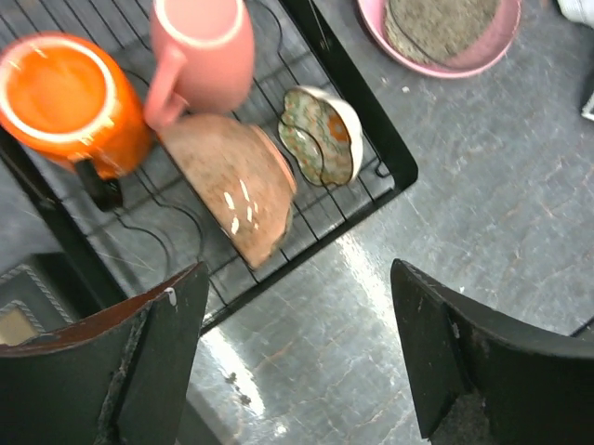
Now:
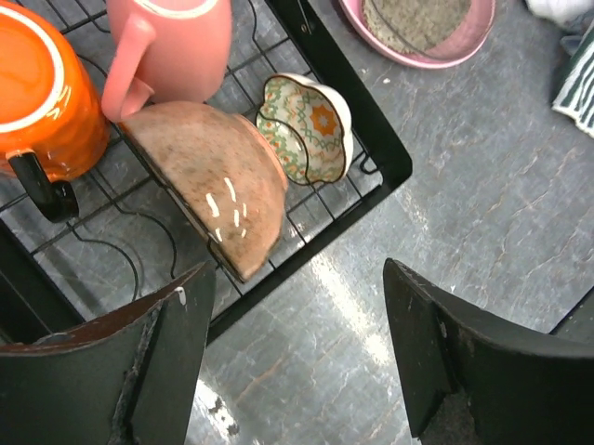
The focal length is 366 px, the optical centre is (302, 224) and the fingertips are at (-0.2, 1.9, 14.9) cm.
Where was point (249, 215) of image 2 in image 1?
[257, 213]
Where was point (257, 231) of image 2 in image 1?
[262, 227]
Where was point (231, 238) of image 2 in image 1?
[239, 232]
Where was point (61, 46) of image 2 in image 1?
[113, 70]
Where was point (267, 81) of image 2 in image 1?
[285, 93]
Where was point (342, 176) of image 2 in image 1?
[351, 179]
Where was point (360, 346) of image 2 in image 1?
[365, 337]
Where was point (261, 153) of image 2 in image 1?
[270, 160]
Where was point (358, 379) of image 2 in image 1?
[362, 367]
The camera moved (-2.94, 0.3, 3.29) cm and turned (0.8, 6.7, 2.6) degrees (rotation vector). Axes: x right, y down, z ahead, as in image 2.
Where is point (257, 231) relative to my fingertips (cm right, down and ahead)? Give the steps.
Match in image 1: (262, 227)
Lens distortion: small
Corrected for the turn = (262, 227) rotated by (-0.8, -6.7, -2.6) degrees = (218, 235)
Shift in x = 218 - 257 = -39 px
Pixels from centre = 218 - 302 = -84 px
Depth = (focal length · move right - pixels from centre · move ahead) / shift = (366 · (-2.94) - (-84) · 3.29) / (-39) = (-1076.04 - (-276.36)) / (-39) = -799.68 / (-39) = 20.5 cm
Right of the camera = (x - centre x) · depth / focal length = (257 - 302) · 20.5 / 366 = -2.5 cm
Down from the camera = (y - centre y) · depth / focal length = (231 - 224) · 20.5 / 366 = 0.4 cm
From the fingertips = (right, down, depth) - fingertips = (-2.5, 0.4, 20.5) - (-0.2, 1.9, 14.9) = (-2.3, -1.5, 5.6) cm
Between the fingers? no
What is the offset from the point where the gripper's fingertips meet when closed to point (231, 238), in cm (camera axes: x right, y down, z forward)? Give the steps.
Match in image 1: (239, 232)
Lens distortion: small
Corrected for the turn = (239, 232) rotated by (-0.8, -6.7, -2.6) degrees = (194, 241)
Shift in x = 194 - 231 = -37 px
Pixels from centre = 194 - 302 = -108 px
Depth = (focal length · move right - pixels from centre · move ahead) / shift = (366 · (-2.94) - (-108) · 3.29) / (-37) = (-1076.04 - (-355.32)) / (-37) = -720.72 / (-37) = 19.5 cm
Right of the camera = (x - centre x) · depth / focal length = (231 - 302) · 19.5 / 366 = -3.8 cm
Down from the camera = (y - centre y) · depth / focal length = (238 - 224) · 19.5 / 366 = 0.7 cm
From the fingertips = (right, down, depth) - fingertips = (-3.8, 0.7, 19.5) - (-0.2, 1.9, 14.9) = (-3.6, -1.2, 4.6) cm
Between the fingers? no
